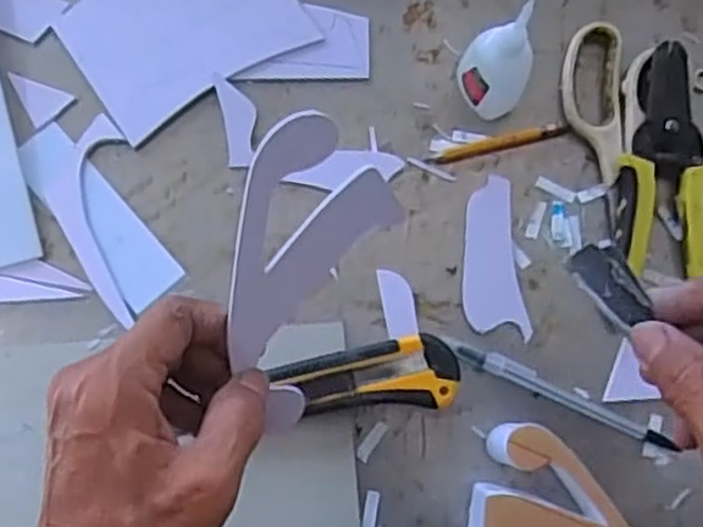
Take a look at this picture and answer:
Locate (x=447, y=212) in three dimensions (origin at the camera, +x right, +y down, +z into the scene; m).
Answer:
(0.059, -0.031, 0.513)

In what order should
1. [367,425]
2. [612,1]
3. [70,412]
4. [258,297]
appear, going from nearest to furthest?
[70,412]
[258,297]
[367,425]
[612,1]

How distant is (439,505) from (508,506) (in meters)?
0.05

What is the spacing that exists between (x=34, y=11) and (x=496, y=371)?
37.2cm

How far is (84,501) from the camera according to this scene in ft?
0.97

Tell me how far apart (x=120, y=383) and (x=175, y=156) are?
0.797ft

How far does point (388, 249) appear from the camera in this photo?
1.661 feet

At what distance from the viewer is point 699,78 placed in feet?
1.75

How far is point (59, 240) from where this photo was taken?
1.644ft

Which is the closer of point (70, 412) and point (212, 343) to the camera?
point (70, 412)

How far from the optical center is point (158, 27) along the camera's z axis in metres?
0.53

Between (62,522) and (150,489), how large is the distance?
0.04 metres

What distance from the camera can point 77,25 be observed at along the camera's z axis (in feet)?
1.73

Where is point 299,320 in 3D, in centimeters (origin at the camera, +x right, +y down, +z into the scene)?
(-3.1, 3.4, 49.5)

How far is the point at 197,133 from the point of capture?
515 mm

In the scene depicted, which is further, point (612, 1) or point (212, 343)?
point (612, 1)

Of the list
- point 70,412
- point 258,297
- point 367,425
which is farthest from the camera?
point 367,425

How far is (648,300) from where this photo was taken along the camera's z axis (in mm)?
359

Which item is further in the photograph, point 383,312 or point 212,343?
point 383,312

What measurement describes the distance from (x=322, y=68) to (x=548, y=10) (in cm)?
15.1

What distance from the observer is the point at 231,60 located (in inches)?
20.52

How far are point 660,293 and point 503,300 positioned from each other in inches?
5.98

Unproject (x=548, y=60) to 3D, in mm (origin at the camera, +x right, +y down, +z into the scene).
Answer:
(125, -129, 533)
